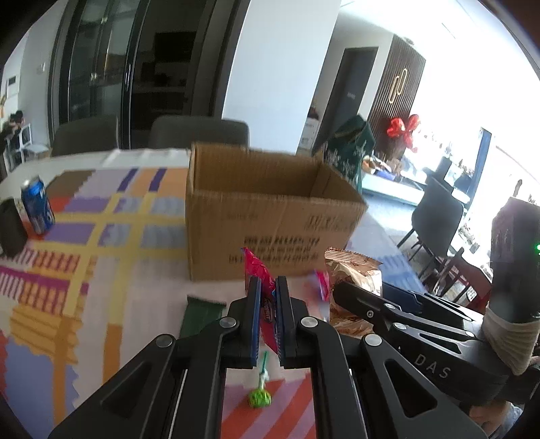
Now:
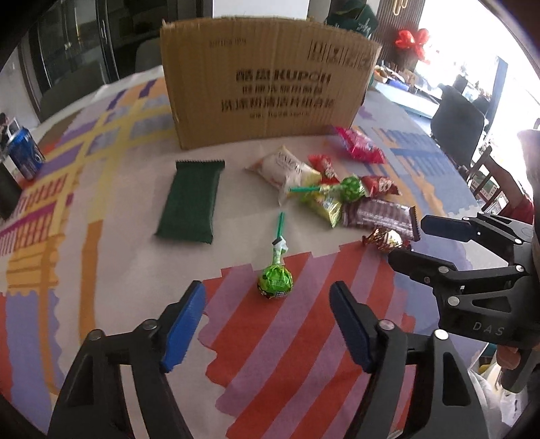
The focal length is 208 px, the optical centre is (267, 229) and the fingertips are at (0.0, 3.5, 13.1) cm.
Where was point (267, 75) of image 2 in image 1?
[269, 240]
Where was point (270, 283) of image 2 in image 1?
[257, 402]
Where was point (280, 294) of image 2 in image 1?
[262, 407]
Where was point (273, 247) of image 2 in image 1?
[259, 376]
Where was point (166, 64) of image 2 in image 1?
[190, 227]
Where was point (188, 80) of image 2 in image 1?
[206, 240]
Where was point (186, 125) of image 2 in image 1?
[198, 268]
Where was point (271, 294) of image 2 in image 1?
[256, 407]
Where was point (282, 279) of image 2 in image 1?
[264, 400]
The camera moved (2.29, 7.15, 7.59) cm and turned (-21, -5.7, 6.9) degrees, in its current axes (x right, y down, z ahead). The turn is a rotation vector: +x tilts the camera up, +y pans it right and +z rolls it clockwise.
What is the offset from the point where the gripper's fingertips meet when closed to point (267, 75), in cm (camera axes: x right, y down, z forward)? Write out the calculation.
Same point in image 1: (269, 240)
Lens distortion: too large to triangulate
Depth by eye ≈ 16.2 cm
Right of the camera ≈ 0.0 cm
Down from the camera ≈ -15.0 cm
Offset = (right, down, depth) - fingertips = (0.0, -15.0, 16.2) - (0.0, 3.5, 13.1) = (0.0, -18.5, 3.1) cm
Between the fingers? no
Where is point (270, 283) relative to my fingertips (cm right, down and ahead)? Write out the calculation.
Same point in image 1: (257, 402)
Lens distortion: too large to triangulate
Depth by eye ≈ 13.3 cm
Right of the camera = (x - centre x) * depth / focal length = (270 - 267) * 13.3 / 208 = 0.2 cm
Down from the camera = (y - centre y) * depth / focal length = (283 - 229) * 13.3 / 208 = 3.5 cm
Offset = (right, down, depth) - fingertips = (0.2, 3.5, 13.3) - (0.0, 3.5, 13.1) = (0.2, 0.0, 0.2) cm
Between the fingers? yes
